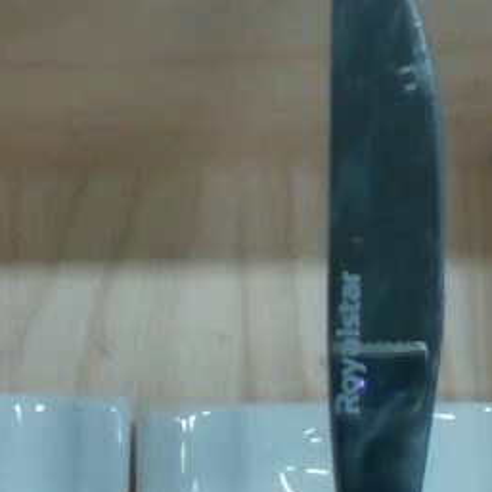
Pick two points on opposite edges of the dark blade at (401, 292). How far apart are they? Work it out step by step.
True span ~ 1.6 cm
Edge pixels: (330, 292), (441, 292)
Span in pixels = 441 - 330 = 111 px
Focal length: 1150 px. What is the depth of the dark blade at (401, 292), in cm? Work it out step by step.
Depth = focal length * true span / span in pixels = 1150 * 1.6 / 111 = 16.6 cm
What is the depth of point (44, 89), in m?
0.28
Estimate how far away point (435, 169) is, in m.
0.17
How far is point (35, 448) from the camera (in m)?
0.30
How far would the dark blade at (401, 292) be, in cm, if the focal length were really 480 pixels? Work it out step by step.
Depth = focal length * true span / span in pixels = 480 * 1.6 / 111 = 6.9 cm
